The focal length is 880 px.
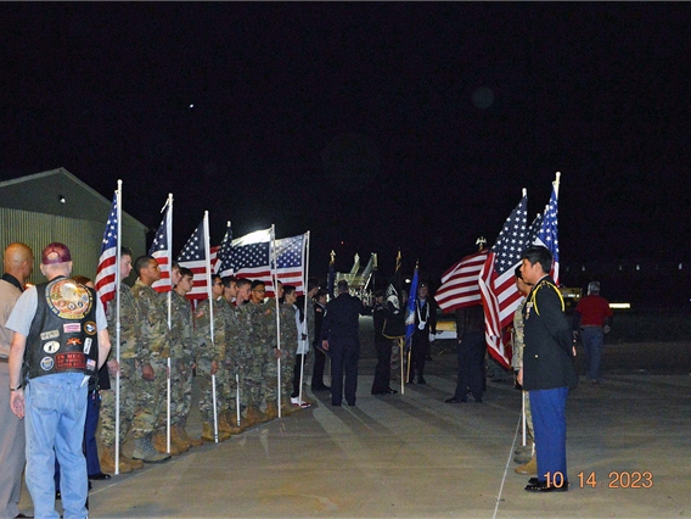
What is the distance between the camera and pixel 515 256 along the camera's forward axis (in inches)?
423

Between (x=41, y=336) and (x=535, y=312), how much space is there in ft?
13.7

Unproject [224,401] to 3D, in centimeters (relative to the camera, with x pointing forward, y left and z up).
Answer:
(1167, 162, -189)

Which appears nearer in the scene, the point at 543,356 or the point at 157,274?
the point at 543,356

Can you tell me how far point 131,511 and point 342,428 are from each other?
486cm

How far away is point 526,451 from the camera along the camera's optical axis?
30.1ft

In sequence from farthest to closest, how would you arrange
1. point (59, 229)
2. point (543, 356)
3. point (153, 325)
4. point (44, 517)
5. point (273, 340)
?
point (59, 229) → point (273, 340) → point (153, 325) → point (543, 356) → point (44, 517)

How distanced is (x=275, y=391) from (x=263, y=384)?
1.14 feet

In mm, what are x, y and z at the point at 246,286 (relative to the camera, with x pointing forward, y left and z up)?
(12120, 1374, -380)

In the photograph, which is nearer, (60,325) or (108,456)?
(60,325)

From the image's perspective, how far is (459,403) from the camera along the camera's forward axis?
1427 cm

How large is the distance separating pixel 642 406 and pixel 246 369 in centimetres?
610

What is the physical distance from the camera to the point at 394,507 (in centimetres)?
725

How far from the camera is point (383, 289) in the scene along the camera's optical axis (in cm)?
1729

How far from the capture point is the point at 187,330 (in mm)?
10045

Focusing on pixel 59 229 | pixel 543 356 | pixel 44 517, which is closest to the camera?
pixel 44 517

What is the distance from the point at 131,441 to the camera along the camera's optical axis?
10.9 meters

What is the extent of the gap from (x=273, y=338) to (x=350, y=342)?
6.66ft

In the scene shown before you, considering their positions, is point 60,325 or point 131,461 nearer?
point 60,325

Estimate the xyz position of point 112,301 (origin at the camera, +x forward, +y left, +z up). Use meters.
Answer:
(8.99, 2.40, -0.43)

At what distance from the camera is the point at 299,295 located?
14.8 metres

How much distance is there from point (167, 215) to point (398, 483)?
13.0 ft

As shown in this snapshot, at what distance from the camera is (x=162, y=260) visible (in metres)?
9.86
